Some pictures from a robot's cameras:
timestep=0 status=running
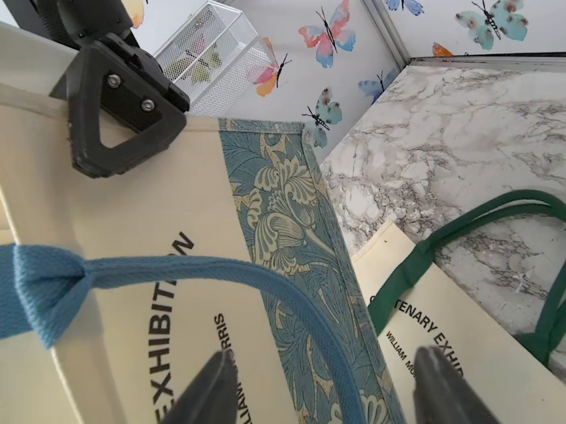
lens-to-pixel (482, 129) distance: 529 mm.
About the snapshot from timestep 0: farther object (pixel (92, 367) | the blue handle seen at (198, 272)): The blue handle seen at (198, 272).
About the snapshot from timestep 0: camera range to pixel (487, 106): 549 mm.
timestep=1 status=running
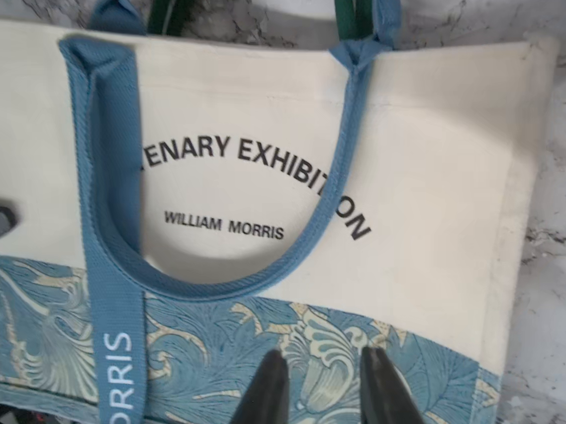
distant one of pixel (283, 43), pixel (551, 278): Pixel (283, 43).
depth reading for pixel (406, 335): 182 mm.
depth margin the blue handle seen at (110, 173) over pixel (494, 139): 67 mm.
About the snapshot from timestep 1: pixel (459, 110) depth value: 149 mm.
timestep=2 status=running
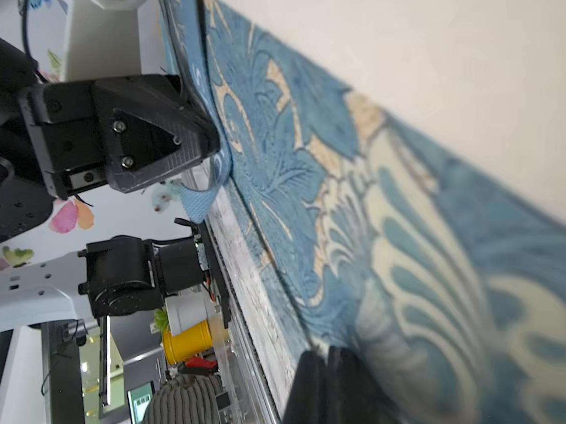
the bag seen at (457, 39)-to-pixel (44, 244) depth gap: 693 mm.
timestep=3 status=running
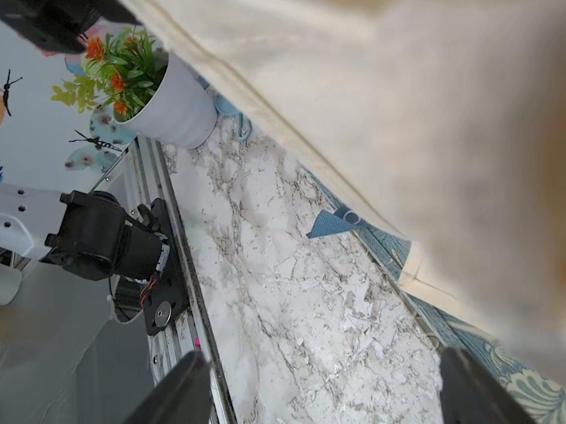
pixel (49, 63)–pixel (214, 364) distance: 526 mm.
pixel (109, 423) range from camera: 480 mm.
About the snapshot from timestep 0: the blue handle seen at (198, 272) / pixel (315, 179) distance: 151 mm.
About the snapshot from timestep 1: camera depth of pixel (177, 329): 244 mm.
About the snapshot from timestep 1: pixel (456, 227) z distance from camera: 161 mm.
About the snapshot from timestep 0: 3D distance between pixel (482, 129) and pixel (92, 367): 594 mm.
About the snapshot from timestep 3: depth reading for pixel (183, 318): 467 mm.
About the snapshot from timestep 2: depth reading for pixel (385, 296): 77 mm.
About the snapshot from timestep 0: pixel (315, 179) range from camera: 293 mm.
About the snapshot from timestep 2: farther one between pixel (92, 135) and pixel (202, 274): Pixel (202, 274).
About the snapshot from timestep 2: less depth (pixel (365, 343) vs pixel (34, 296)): Pixel (365, 343).
